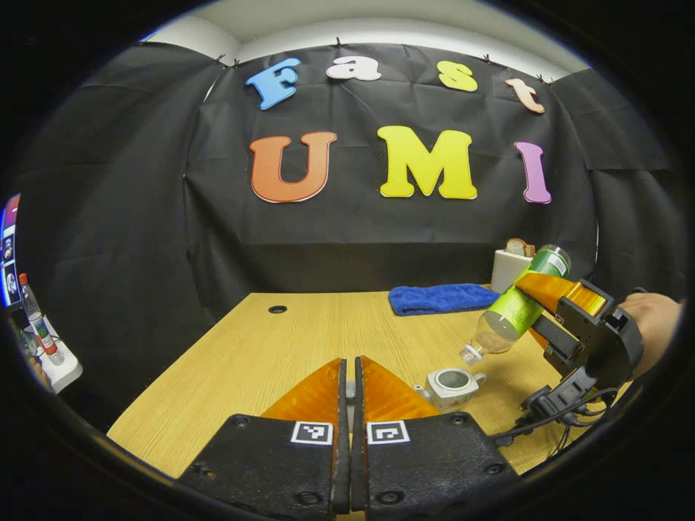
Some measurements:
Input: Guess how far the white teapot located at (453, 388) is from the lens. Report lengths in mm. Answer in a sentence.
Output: The distance from the camera to the white teapot located at (453, 388) is 217 millimetres.
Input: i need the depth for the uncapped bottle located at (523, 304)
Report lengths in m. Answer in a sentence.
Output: The distance from the camera to the uncapped bottle located at (523, 304) is 0.185 metres.
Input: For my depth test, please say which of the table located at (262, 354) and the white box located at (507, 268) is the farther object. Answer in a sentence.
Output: Seen from the camera, of the table located at (262, 354) and the white box located at (507, 268) the further one is the white box.
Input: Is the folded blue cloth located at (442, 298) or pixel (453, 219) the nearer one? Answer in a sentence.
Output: When the folded blue cloth located at (442, 298) and pixel (453, 219) are compared by distance to the camera, the closer is the folded blue cloth located at (442, 298).
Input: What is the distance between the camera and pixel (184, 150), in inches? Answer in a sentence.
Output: The distance from the camera to pixel (184, 150) is 23.9 inches.
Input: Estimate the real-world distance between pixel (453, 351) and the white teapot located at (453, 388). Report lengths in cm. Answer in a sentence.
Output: The direct distance between pixel (453, 351) and the white teapot located at (453, 388) works out to 17.5 centimetres.
